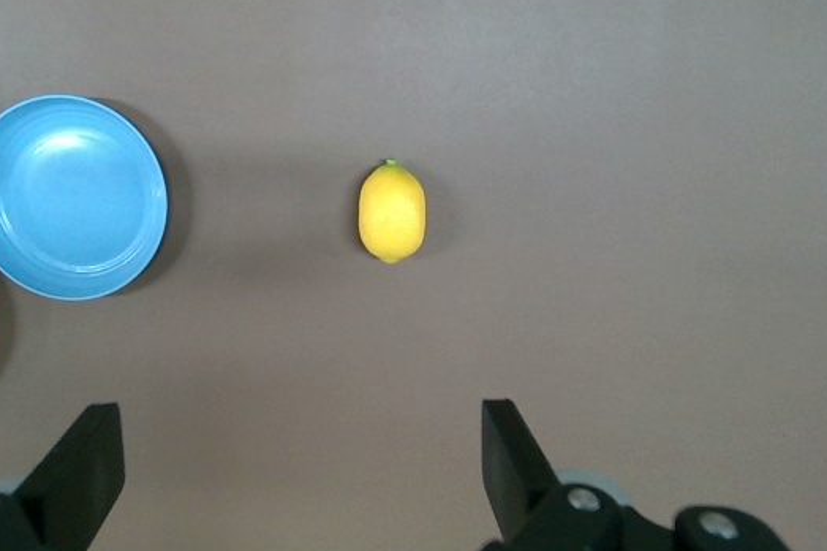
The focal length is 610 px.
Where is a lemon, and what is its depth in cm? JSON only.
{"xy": [391, 206], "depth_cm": 52.4}
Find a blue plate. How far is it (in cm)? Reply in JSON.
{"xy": [64, 187], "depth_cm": 59.2}
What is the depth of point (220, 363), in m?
0.62
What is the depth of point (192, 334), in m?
0.61
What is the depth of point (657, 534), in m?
0.10
